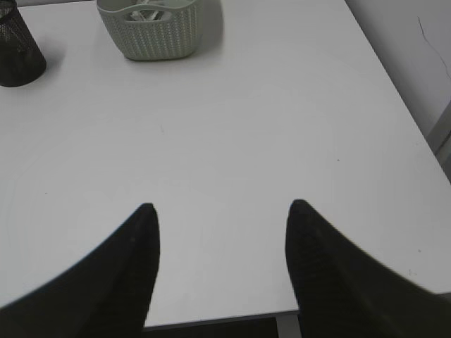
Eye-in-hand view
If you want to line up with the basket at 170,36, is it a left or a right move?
left

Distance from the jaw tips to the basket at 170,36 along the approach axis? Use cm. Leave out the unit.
41.9

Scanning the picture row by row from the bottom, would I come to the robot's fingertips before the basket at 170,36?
yes

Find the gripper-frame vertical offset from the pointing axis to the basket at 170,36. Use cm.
2.4 up

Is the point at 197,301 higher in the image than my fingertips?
no

